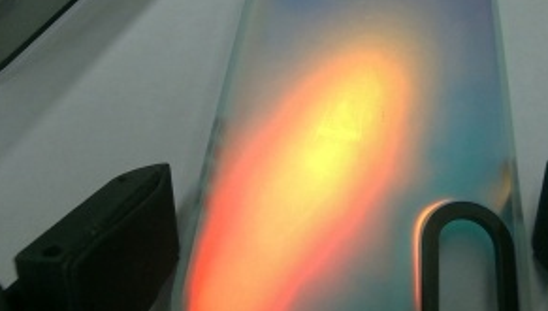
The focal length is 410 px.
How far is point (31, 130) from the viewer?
0.119 meters

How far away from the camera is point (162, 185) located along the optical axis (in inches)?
3.19

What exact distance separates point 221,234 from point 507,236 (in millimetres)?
68

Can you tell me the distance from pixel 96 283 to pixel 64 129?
6.8cm

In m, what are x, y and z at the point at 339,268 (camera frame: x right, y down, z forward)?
(0.015, 0.026, 0.093)

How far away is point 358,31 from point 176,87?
0.187ft

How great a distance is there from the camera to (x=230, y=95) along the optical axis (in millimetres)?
118

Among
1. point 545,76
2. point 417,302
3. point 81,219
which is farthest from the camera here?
point 545,76

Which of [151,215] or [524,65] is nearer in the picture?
[151,215]

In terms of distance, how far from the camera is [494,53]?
11.6 cm

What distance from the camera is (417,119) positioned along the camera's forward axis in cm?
10.8

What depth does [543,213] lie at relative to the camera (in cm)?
7.8

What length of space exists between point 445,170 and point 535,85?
41mm

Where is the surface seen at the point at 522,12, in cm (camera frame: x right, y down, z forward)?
(8.0, -4.6, 12.3)

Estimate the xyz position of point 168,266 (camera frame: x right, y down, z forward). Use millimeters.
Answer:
(-23, 24, 91)

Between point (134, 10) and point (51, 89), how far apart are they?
3.6 centimetres

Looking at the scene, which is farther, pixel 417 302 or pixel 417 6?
pixel 417 6

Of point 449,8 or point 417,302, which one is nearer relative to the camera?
point 417,302

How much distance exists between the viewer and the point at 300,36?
12.4cm

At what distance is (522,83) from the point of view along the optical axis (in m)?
0.112

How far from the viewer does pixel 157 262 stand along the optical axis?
0.262 feet

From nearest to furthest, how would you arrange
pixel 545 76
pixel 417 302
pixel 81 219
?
pixel 81 219
pixel 417 302
pixel 545 76

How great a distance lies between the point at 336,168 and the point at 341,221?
0.014 m
